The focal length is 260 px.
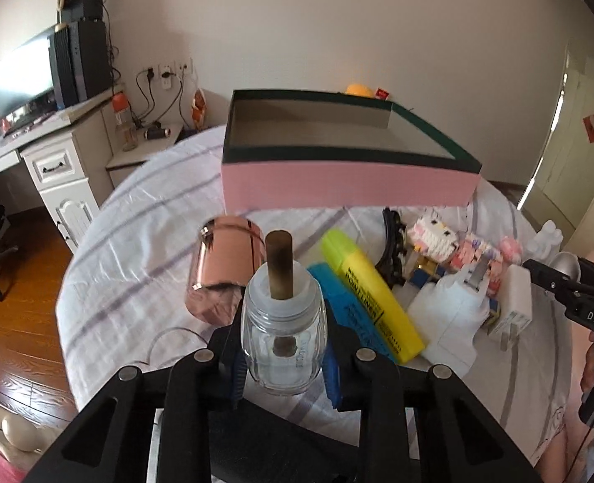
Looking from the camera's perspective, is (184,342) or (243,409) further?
(184,342)

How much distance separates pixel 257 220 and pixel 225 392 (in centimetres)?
15.6

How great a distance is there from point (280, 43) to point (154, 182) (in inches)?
45.02

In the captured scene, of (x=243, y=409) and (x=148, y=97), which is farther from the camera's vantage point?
(x=148, y=97)

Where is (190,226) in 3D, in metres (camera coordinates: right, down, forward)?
(-0.085, -0.012, 0.193)

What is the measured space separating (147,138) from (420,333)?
4.054ft

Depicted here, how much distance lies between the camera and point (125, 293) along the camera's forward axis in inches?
5.52

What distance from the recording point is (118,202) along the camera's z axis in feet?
0.685

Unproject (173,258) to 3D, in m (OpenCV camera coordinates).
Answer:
(-0.088, 0.012, 0.167)

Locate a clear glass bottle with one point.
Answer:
[283, 341]

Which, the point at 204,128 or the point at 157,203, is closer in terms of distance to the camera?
the point at 157,203

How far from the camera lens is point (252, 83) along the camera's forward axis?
1.073 metres

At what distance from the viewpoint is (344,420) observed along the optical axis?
104mm

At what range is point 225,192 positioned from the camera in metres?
0.200

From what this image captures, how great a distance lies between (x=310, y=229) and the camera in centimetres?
20.5

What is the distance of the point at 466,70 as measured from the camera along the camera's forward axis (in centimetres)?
116.8

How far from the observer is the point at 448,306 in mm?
114

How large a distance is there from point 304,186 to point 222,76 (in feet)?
3.792
